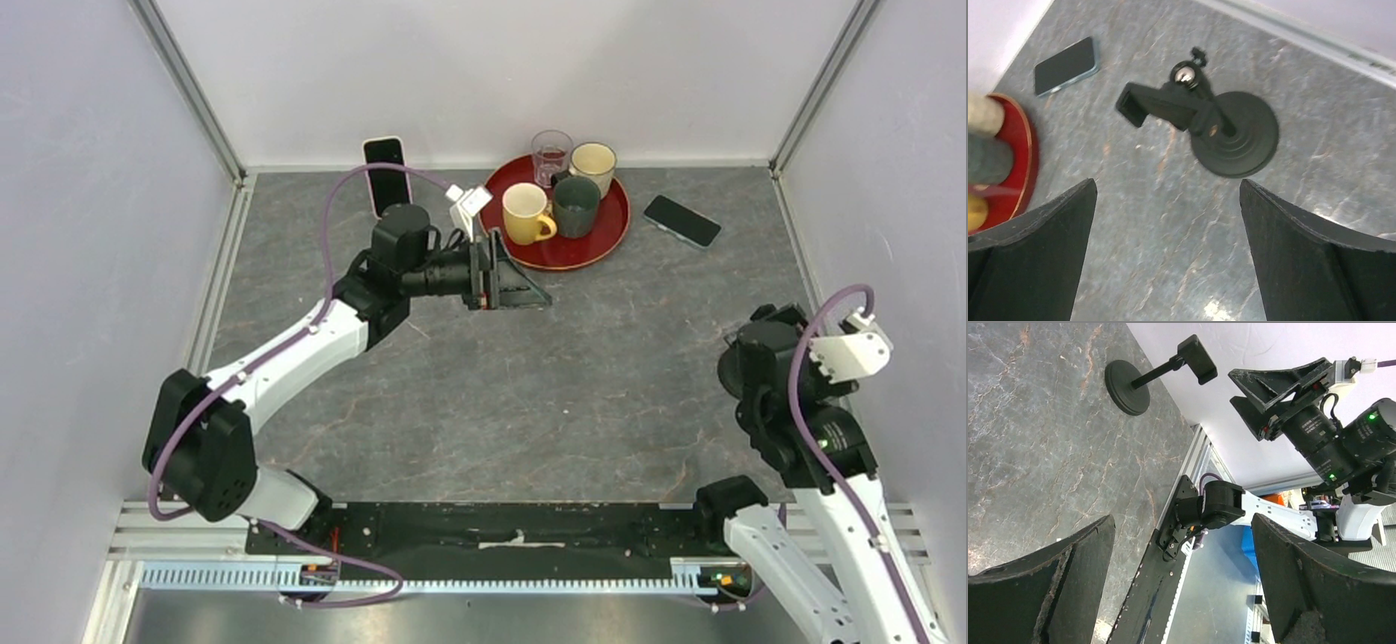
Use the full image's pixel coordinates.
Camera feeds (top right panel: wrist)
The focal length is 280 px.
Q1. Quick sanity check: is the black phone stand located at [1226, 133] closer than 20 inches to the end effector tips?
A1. yes

